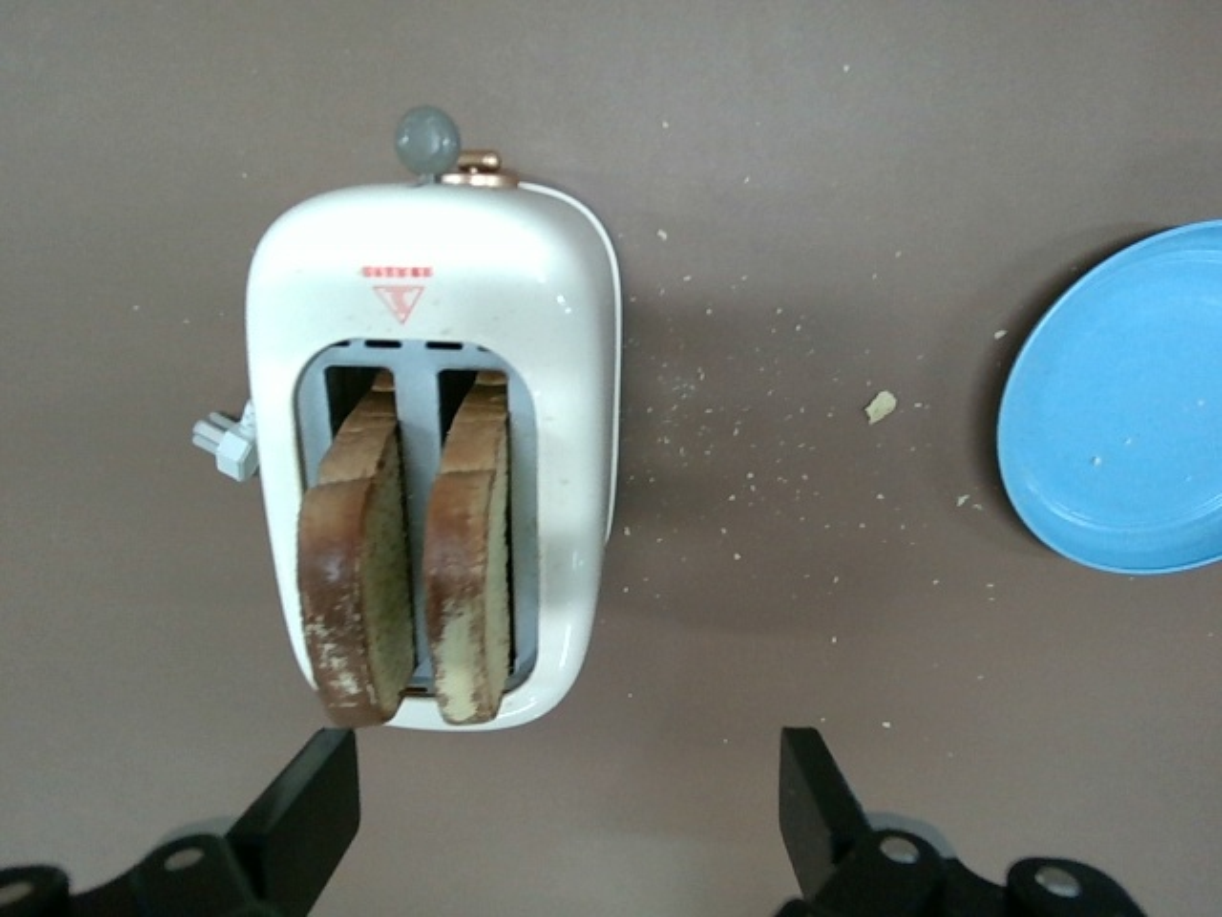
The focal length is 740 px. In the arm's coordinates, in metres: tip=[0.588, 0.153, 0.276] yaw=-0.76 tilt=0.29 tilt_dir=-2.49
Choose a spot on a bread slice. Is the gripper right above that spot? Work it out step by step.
Bread slice: pixel (468, 501)
Going straight down, the gripper lands at: (606, 494)
Error right in the picture ≈ -0.038 m
Error up in the picture ≈ 0.026 m
Picture right, in the arm's axes = (cos(yaw), sin(yaw)) = (cos(-0.76), sin(-0.76)) = (0.725, -0.689)
Picture up, in the arm's axes = (-sin(yaw), cos(yaw)) = (0.689, 0.725)
Move = error right × picture right + error up × picture up = -0.038 × (0.725, -0.689) + 0.026 × (0.689, 0.725) = (-0.010, 0.045) m
Goal = tip + move = (0.588, 0.153) + (-0.010, 0.045) = (0.578, 0.198) m
Length of the move = √((-0.010)² + 0.045²) = 0.046 m
Lined up (within 0.02 m)? 0.046 ≥ 0.02, so no
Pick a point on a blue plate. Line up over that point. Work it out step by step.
Blue plate: pixel (1110, 428)
Going straight down, the gripper lands at: (606, 494)
Error right in the picture ≈ 0.282 m
Error up in the picture ≈ -0.020 m (measured parallel to the ground, though from here the point appears above the landing spot)
Picture right, in the arm's axes = (cos(yaw), sin(yaw)) = (cos(-0.76), sin(-0.76)) = (0.725, -0.689)
Picture up, in the arm's axes = (-sin(yaw), cos(yaw)) = (0.689, 0.725)
Move = error right × picture right + error up × picture up = 0.282 × (0.725, -0.689) + (-0.020) × (0.689, 0.725) = (0.191, -0.209) m
Goal = tip + move = (0.588, 0.153) + (0.191, -0.209) = (0.779, -0.056) m
Length of the move = √(0.191² + (-0.209)²) = 0.283 m
Lined up already (within 0.02 m)? 0.283 ≥ 0.02, so no
